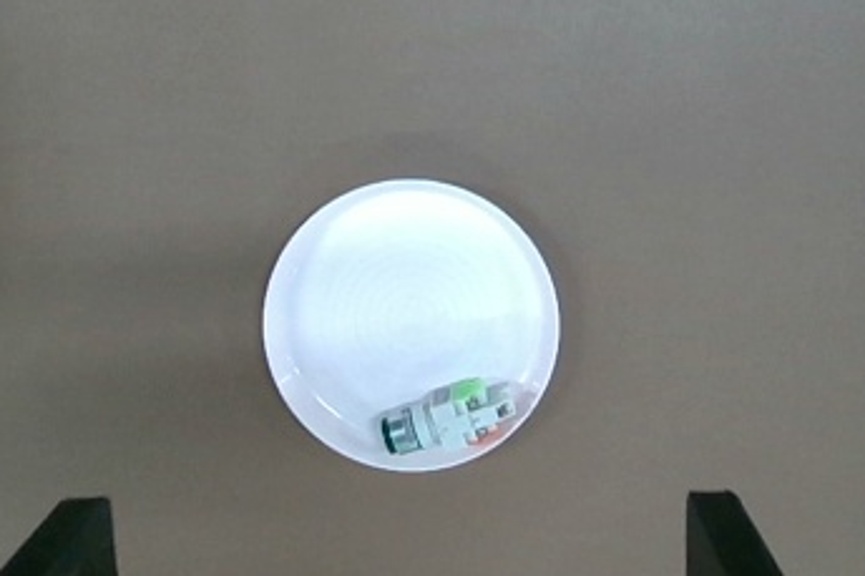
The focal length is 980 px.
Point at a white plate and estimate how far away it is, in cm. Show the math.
Position in the image: (413, 288)
Opposite edges: (265, 326), (556, 326)
Apparent span = 556 - 265 = 291 px
True span: about 18.3 cm
Depth = focal length * true span / apparent span = 980 * 18.3 / 291 = 61.6 cm
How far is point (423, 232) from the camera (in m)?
0.62
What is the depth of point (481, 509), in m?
0.63
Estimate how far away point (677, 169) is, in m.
0.61
